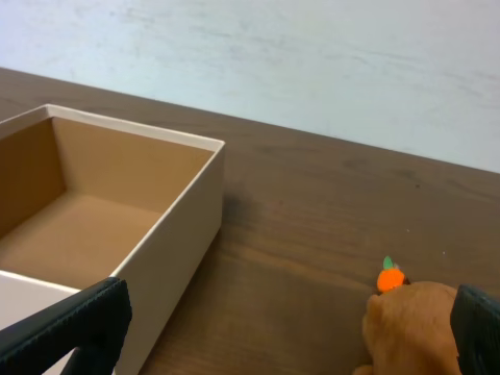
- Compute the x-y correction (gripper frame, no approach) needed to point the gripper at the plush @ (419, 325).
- Move 8.1 cm to the right and 9.2 cm down.
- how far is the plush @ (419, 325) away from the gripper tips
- Estimated at 14.6 cm.
